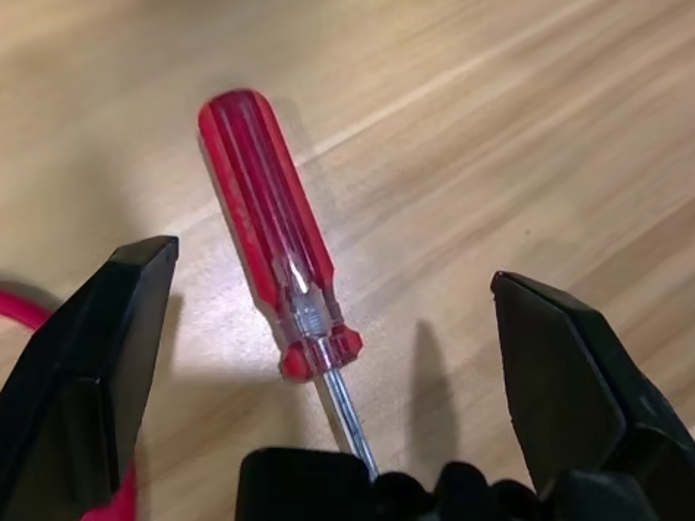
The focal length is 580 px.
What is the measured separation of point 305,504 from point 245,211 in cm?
11.0

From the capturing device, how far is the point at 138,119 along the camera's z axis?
18.2 centimetres

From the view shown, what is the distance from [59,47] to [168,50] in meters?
0.037

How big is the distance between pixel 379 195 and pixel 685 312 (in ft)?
0.321

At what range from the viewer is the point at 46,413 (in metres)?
0.070

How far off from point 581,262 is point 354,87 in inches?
3.56

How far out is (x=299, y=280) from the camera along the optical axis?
0.519 feet

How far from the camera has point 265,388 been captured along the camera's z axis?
0.168m

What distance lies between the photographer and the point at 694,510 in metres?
0.075

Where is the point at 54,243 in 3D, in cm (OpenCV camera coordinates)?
(-9.0, -0.5, 17.1)

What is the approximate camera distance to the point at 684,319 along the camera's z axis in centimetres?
17.9

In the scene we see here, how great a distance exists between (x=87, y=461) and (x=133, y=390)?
1.4 centimetres

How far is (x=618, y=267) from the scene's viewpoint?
182 mm

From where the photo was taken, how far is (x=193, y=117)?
0.602 ft

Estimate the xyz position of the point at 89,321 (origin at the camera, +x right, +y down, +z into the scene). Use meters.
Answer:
(-0.039, 0.009, 0.086)

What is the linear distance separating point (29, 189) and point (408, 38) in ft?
0.437

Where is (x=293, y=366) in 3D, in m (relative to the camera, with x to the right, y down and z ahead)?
(-0.015, 0.029, 0.160)

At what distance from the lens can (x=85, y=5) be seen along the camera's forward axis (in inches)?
7.41
